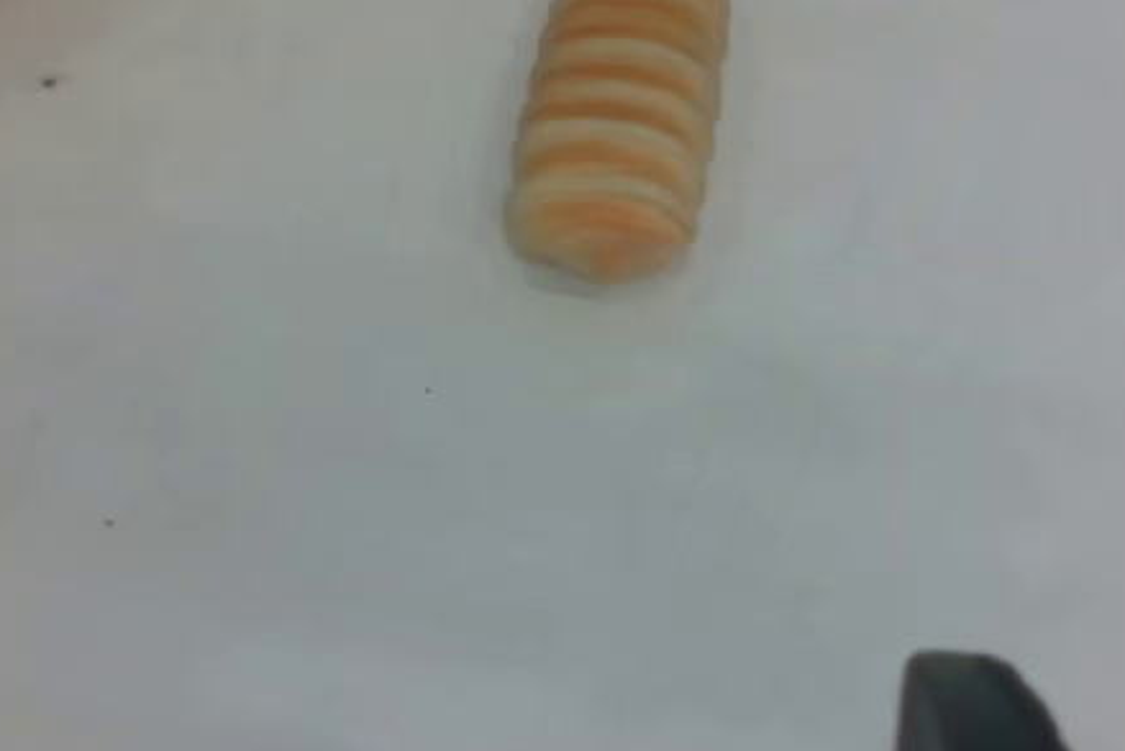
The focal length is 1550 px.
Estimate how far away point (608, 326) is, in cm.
50.7
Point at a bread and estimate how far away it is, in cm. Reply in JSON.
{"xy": [624, 98], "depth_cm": 50.1}
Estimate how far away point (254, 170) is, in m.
0.526
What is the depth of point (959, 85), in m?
0.563
